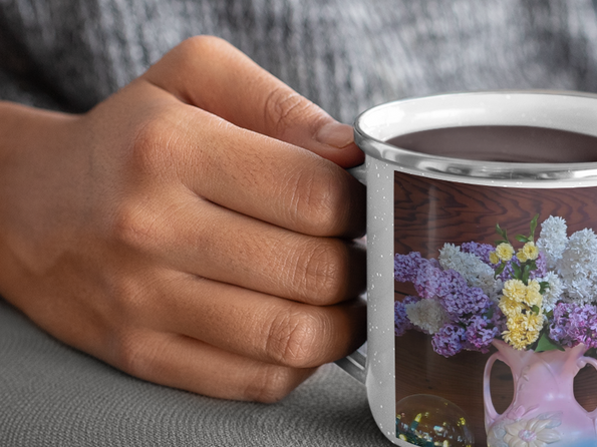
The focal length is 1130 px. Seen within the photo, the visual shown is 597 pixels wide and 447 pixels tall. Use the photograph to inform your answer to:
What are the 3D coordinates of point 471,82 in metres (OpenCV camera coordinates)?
(0.13, -0.11, 0.84)

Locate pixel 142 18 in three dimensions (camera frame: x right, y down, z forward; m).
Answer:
(-0.09, -0.13, 0.70)

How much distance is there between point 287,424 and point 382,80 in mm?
356

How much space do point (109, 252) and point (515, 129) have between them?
6.9 inches

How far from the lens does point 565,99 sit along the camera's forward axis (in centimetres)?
45

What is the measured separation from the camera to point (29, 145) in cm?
53

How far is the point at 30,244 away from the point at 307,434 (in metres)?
0.16

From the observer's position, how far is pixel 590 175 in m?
0.37

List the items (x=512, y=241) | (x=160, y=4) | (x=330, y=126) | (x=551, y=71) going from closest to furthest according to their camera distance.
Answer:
(x=512, y=241) < (x=330, y=126) < (x=160, y=4) < (x=551, y=71)

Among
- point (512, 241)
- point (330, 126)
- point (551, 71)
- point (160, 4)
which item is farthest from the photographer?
point (551, 71)

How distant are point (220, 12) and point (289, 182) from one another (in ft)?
1.05

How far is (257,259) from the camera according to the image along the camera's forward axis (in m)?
0.45

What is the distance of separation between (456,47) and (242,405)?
1.43ft

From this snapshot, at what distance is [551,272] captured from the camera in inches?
14.9

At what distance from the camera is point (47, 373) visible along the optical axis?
0.49 metres

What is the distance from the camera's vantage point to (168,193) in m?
0.47

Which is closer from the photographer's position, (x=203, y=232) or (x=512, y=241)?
(x=512, y=241)

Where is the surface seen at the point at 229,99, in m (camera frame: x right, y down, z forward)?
(-0.03, -0.05, 0.48)

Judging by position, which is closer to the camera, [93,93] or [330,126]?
[330,126]

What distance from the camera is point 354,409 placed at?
47cm

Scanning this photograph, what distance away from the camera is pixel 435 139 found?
1.47ft

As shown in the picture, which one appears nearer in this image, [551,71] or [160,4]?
[160,4]

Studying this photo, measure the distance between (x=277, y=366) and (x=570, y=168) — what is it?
0.51ft
